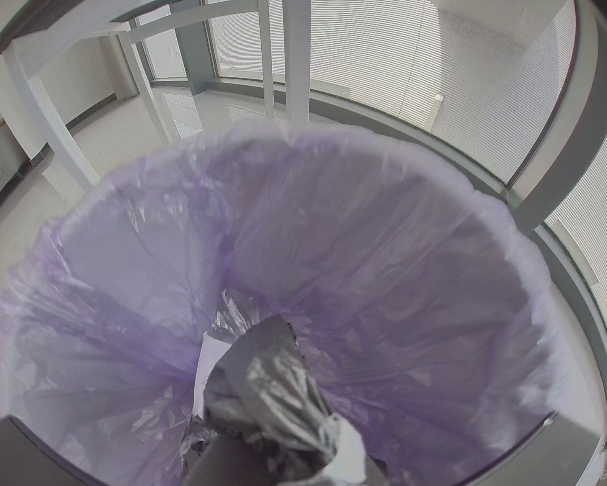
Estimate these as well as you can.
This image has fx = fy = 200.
> Along the viewing direction, how far away is pixel (291, 80) (metres)? Roughly is fine. Answer in a sentence.
That's 0.19 m.
> what depth is pixel (233, 92) at
(Unit: metres) Roughly is fine. Tell me briefly.
About 0.79 m.
> What's the camera depth reading for pixel (213, 105) (metres)? Roughly is fine. Tell me briefly.
0.74 m or so.
> What's the camera's distance to pixel (180, 90) (metres)? Roughly is fine. Answer in a sentence.
I'd say 1.01 m.
> Does pixel (364, 107) appear deeper in the image than pixel (202, 114)?
no
